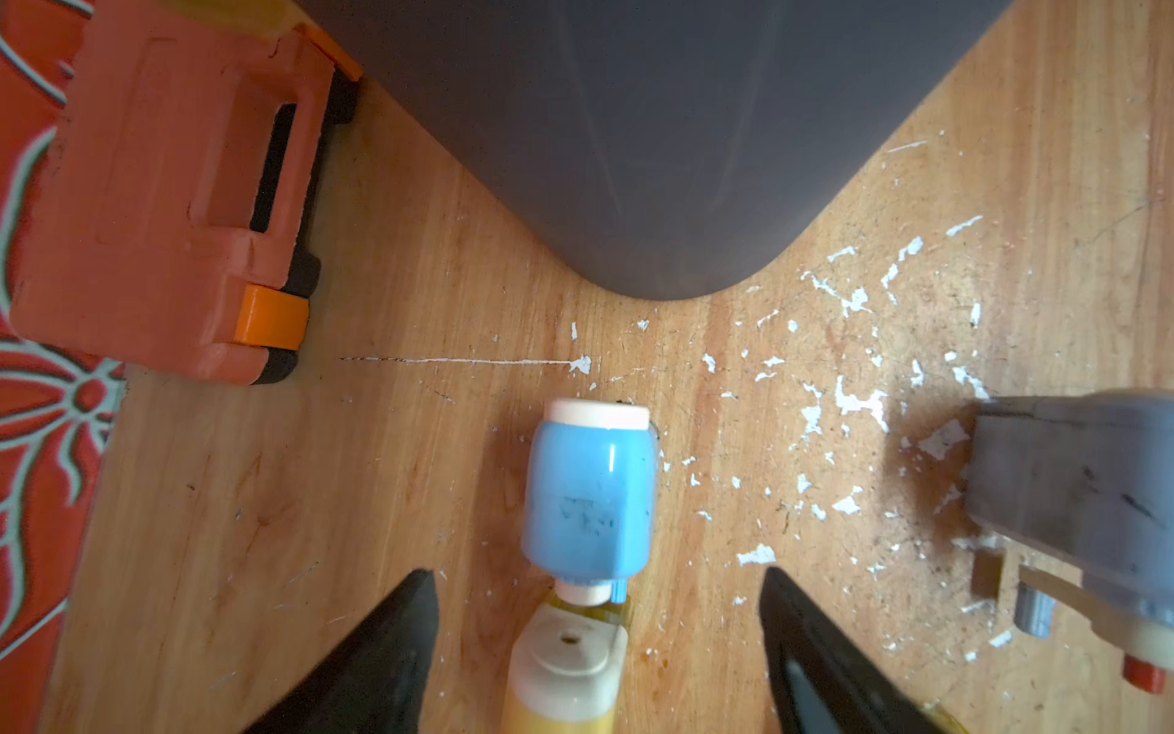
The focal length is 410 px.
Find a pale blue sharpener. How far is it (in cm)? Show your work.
Location: (597, 441)
Edges: (580, 604), (600, 402)
Size in pixels = √((600 − 580)² + (604 − 402)²) = 203 px
Actual size ≈ 8.0 cm
Depth = focal length × actual size / size in pixels = 410 × 8.0 / 203 = 16.2 cm
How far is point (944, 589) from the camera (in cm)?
20.7
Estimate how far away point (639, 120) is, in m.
0.08
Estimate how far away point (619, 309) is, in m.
0.25
